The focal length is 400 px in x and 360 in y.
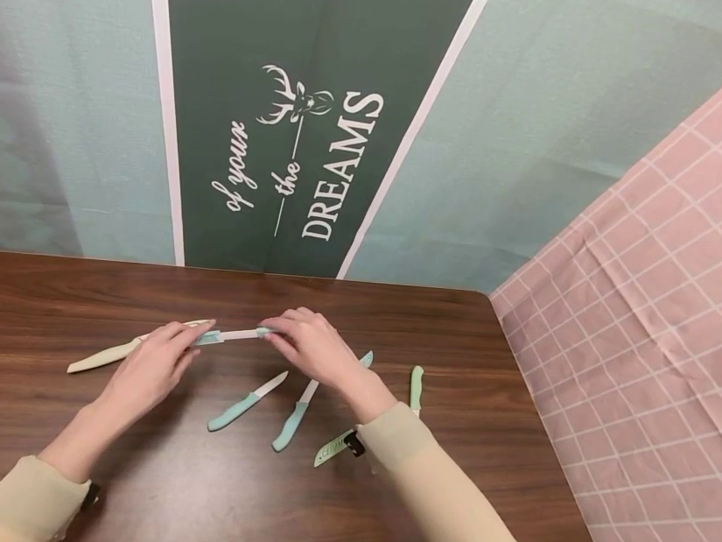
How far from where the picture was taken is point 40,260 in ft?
2.07

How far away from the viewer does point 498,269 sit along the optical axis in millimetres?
844

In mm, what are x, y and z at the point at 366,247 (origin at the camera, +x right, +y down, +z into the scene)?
(8, -48, 745)

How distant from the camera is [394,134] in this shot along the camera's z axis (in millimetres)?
553

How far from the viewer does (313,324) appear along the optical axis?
1.601ft

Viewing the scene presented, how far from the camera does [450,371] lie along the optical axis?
2.436 ft

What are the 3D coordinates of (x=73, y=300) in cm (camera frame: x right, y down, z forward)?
(-46.5, 5.4, 59.7)

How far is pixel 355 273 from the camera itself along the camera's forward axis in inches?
31.67

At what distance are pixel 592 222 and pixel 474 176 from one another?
22.1 cm

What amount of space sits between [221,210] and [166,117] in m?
0.18

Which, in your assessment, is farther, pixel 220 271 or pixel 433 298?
pixel 433 298

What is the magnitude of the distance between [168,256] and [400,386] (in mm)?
476

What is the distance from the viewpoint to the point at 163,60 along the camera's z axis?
416 mm

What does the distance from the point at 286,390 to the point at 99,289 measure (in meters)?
0.36

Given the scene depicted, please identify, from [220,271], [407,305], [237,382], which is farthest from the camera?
[407,305]

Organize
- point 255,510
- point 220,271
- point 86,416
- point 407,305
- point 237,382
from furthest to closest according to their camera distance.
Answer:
point 407,305 → point 220,271 → point 237,382 → point 255,510 → point 86,416

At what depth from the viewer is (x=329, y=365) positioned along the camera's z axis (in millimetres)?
465

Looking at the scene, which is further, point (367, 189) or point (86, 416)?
point (367, 189)

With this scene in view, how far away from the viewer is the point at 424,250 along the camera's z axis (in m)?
0.78

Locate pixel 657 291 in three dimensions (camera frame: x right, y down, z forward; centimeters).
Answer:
(39.8, 3.1, 61.0)

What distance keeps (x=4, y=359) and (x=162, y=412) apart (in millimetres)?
242

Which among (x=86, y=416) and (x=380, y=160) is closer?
(x=86, y=416)

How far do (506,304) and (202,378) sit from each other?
622 mm
